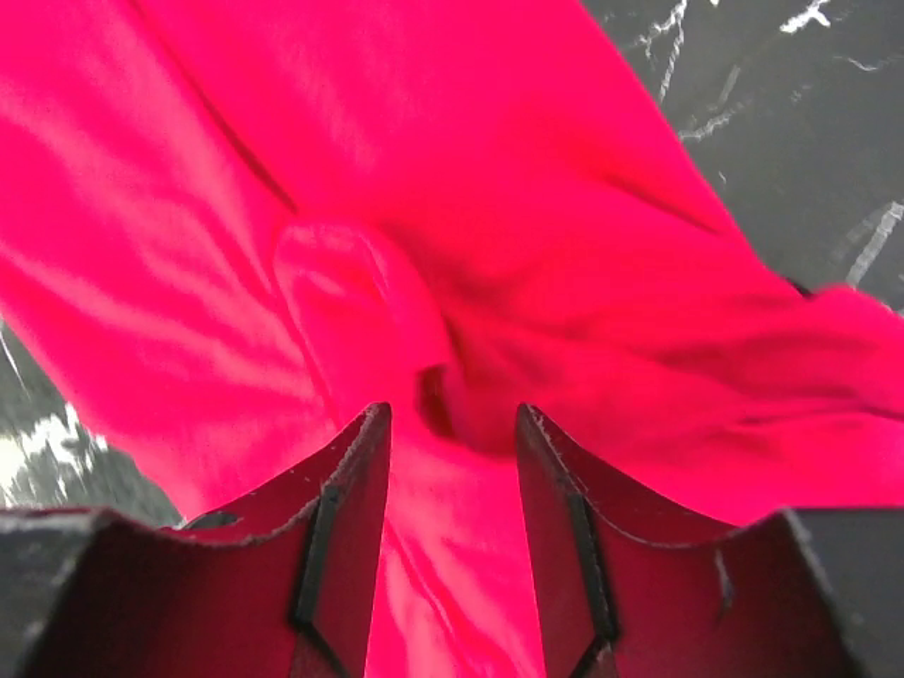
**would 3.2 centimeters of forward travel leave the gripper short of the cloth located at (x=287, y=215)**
Yes

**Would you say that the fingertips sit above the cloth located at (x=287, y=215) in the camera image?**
No

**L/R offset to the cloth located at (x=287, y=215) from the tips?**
Left by 0.048 meters

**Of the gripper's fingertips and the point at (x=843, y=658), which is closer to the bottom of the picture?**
The point at (x=843, y=658)

